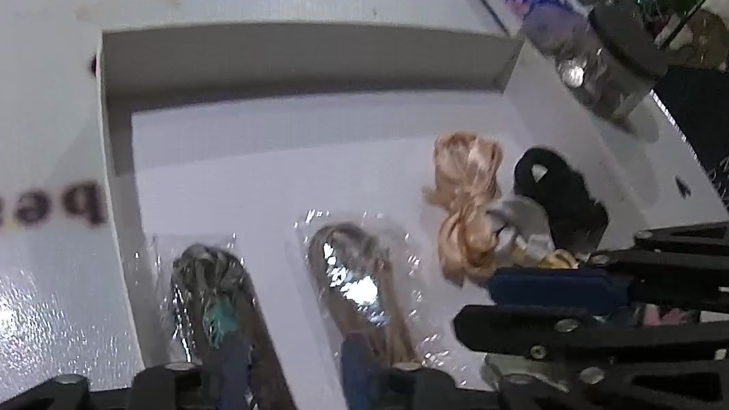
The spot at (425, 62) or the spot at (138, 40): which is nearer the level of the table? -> The spot at (425, 62) is lower.
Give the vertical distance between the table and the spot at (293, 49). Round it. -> It's 0.03 m up.
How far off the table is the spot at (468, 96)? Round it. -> Its height is 0.00 m.
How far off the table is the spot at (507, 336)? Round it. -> It's 0.09 m up.
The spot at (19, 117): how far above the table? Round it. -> Its height is 0.00 m.
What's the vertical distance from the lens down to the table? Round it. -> The camera is at 0.23 m.
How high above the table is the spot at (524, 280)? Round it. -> It's 0.08 m up.
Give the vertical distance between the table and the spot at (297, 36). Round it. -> Its height is 0.04 m.
